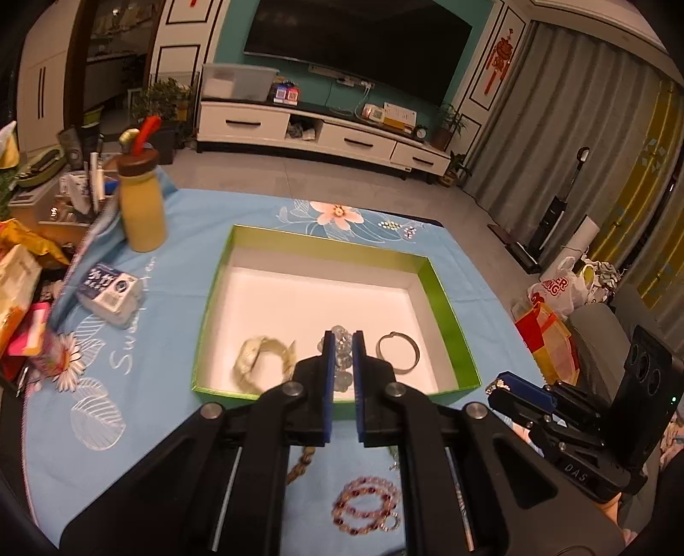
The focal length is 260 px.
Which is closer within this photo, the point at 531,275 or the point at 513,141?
the point at 531,275

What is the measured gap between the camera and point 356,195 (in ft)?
5.48

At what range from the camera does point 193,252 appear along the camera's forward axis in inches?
13.47

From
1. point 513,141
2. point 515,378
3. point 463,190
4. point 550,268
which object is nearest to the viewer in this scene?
point 515,378

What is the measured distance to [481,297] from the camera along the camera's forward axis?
482 millimetres

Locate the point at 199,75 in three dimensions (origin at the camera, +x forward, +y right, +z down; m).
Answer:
(1.245, -0.989, -1.362)

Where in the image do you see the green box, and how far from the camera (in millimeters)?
(441, 297), 332 millimeters

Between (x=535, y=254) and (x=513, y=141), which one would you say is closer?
(x=535, y=254)

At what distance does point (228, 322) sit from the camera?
284 millimetres

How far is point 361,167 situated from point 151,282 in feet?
6.45

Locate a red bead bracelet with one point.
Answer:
(368, 505)

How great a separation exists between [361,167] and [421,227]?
5.186ft

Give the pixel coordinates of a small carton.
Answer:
(109, 291)

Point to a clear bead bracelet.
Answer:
[342, 347]

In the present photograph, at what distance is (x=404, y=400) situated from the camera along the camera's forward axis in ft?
0.25

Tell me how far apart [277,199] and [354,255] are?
9.04 inches

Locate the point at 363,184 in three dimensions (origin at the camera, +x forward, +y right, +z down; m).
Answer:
(1.823, 0.154, -0.621)

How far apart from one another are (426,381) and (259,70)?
176.0cm

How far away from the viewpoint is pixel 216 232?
1.262 feet

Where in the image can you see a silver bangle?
(398, 351)

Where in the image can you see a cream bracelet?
(261, 355)

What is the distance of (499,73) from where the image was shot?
1.71 meters

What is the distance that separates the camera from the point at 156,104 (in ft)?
3.78
